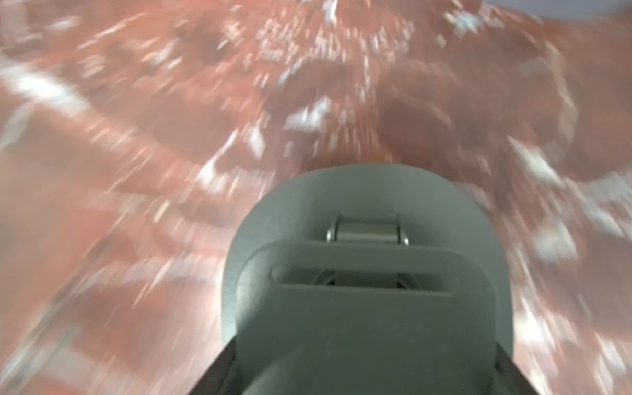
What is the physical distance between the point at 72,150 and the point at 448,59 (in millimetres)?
144

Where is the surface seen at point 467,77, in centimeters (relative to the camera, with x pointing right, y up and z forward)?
(5.1, 3.7, 10.9)

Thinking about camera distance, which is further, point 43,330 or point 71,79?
point 43,330

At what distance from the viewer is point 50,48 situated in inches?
5.54

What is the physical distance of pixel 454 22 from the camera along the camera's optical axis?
0.348 feet

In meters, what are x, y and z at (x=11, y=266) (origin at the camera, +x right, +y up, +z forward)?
(-0.123, -0.025, 0.165)

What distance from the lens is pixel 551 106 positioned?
105 millimetres

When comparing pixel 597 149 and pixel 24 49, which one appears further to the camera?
pixel 24 49

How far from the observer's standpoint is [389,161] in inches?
4.75

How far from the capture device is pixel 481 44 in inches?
4.16

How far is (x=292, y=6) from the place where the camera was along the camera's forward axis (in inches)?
4.60

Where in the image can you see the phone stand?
[366,302]

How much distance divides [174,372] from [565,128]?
0.559 feet

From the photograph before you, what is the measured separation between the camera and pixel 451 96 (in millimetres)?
111

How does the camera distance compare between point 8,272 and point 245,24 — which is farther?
point 8,272

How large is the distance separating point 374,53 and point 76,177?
123 millimetres

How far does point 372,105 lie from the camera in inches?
4.64

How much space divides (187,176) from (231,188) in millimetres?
17
